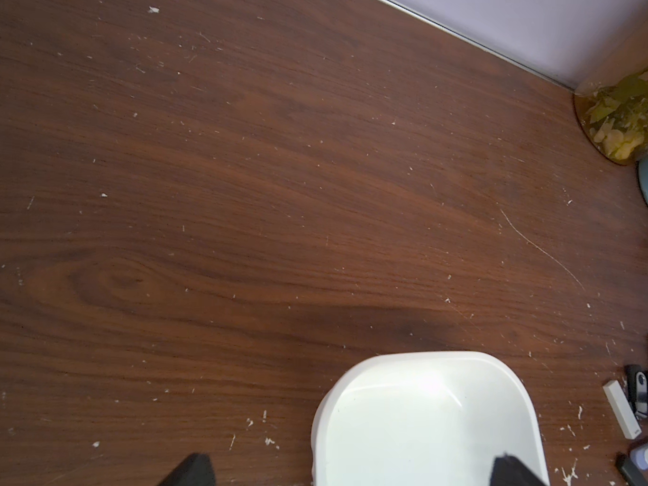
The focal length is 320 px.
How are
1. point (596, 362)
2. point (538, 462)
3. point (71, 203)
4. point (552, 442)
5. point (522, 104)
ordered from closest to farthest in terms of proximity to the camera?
point (538, 462) < point (71, 203) < point (552, 442) < point (596, 362) < point (522, 104)

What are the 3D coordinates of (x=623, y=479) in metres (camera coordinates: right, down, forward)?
(0.317, 0.233, 0.287)

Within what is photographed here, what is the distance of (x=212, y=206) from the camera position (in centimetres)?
27.4

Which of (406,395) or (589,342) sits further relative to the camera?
(589,342)

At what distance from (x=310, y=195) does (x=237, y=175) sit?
6.5 cm

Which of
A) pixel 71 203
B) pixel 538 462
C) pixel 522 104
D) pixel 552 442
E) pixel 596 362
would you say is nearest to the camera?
pixel 538 462

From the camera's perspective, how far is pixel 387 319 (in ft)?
0.91

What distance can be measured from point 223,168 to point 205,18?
155mm

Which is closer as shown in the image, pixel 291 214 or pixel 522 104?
pixel 291 214

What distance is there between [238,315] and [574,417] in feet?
1.16

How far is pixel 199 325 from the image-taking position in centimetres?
23.7

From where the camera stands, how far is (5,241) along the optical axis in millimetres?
227

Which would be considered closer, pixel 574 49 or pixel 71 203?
pixel 71 203

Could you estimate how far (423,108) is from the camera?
0.39m

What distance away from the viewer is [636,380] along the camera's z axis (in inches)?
12.60

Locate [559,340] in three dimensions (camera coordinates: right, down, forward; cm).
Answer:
(26.4, 10.2, 32.6)

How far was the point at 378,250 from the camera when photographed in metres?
0.30

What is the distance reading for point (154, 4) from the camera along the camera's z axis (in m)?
0.33

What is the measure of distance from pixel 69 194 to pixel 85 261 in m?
0.05

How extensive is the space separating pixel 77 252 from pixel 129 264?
0.03 meters

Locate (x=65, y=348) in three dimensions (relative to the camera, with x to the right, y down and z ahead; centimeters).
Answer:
(-16.3, 6.3, 21.3)

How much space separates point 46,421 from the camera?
0.20 meters

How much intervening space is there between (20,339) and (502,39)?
60.9 cm
